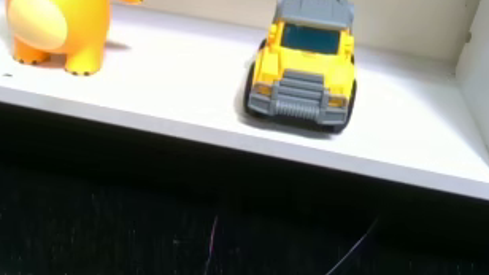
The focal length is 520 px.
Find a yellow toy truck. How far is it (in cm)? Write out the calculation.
Location: (302, 85)
Edge pixels: (262, 44), (352, 62)
Size in the image = √((352 − 262)² + (62 − 44)²) = 92 px
Actual size ≈ 5.2 cm
Distance from the camera = focal length × actual size ÷ size in the image = 520 × 5.2 ÷ 92 = 29.4 cm
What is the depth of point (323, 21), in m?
0.291
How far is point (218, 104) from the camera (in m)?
0.328
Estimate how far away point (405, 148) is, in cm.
30.5
